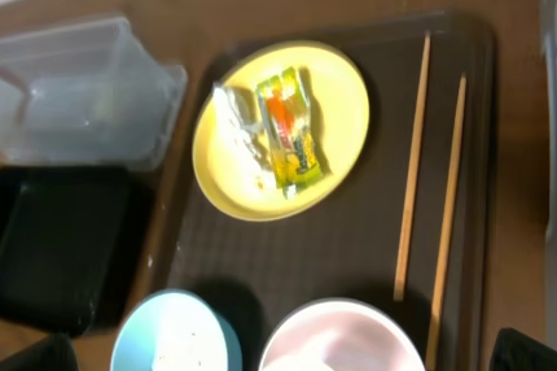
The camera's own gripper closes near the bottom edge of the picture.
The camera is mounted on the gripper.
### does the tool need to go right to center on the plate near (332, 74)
Yes

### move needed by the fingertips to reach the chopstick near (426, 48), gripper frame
Head 0.134 m right, 0.050 m up and 0.330 m forward.

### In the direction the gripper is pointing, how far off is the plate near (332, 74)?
0.349 m in the pointing direction.

